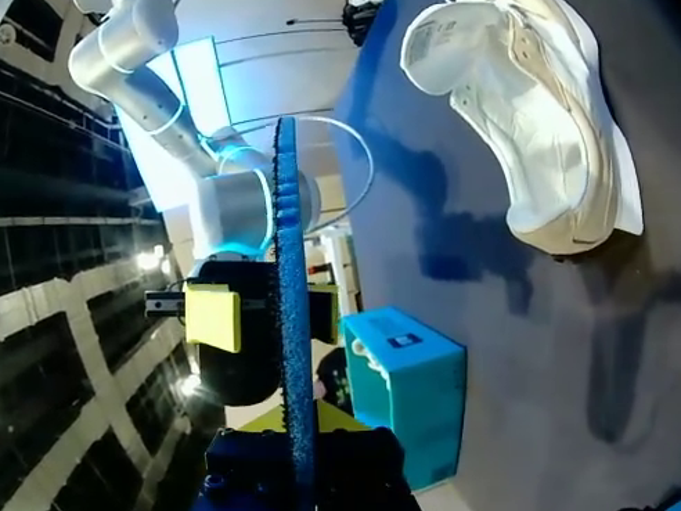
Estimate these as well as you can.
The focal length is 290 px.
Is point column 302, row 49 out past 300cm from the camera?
no
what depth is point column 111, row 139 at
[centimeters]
The camera sees point column 111, row 139 at a depth of 417.6cm.
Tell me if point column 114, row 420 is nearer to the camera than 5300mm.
yes
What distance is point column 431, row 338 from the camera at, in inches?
The z-distance from the camera to point column 431, row 338 is 19.9in.
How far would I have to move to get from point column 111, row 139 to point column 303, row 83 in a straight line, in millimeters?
From point column 111, row 139 to point column 303, row 83 it is 4843mm.
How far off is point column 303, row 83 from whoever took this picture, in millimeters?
Relative to the camera, point column 303, row 83 sits at a depth of 2003mm.
